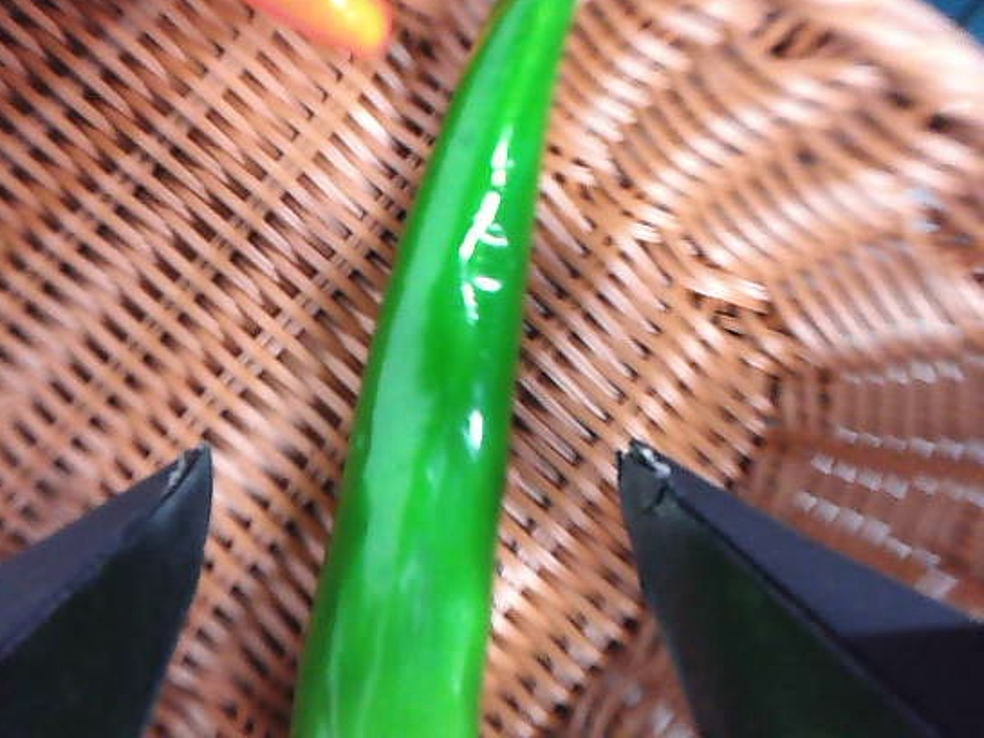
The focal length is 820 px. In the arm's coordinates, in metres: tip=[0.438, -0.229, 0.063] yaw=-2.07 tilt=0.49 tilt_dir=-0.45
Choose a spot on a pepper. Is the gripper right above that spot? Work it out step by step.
Pepper: pixel (399, 621)
Spot straight below the gripper: (420, 467)
Gap right in the picture: about -0.004 m
Gap up in the picture: about -0.025 m
Picture right, in the arm's axes = (cos(yaw), sin(yaw)) = (cos(-2.07), sin(-2.07)) = (-0.479, -0.878)
Picture up, in the arm's axes = (-sin(yaw), cos(yaw)) = (0.878, -0.479)
Move = gap right * picture right + gap up * picture up = -0.004 * (-0.479, -0.878) + (-0.025) * (0.878, -0.479) = (-0.020, 0.015) m
Goal = tip + move = (0.438, -0.229) + (-0.020, 0.015) = (0.418, -0.214) m
Distance to move = sqrt((-0.020)^2 + 0.015^2) = 0.025 m
Lined up (within 0.02 m)? 0.025 >= 0.02, so no
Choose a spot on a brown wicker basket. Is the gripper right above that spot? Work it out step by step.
Brown wicker basket: pixel (120, 213)
Spot straight below the gripper: (420, 467)
Gap right in the picture: about -0.066 m
Gap up in the picture: about 0.052 m
Picture right, in the arm's axes = (cos(yaw), sin(yaw)) = (cos(-2.07), sin(-2.07)) = (-0.479, -0.878)
Picture up, in the arm's axes = (-sin(yaw), cos(yaw)) = (0.878, -0.479)
Move = gap right * picture right + gap up * picture up = -0.066 * (-0.479, -0.878) + 0.052 * (0.878, -0.479) = (0.077, 0.033) m
Goal = tip + move = (0.438, -0.229) + (0.077, 0.033) = (0.515, -0.196) m
Distance to move = sqrt(0.077^2 + 0.033^2) = 0.084 m
Lined up (within 0.02 m)? 0.084 >= 0.02, so no
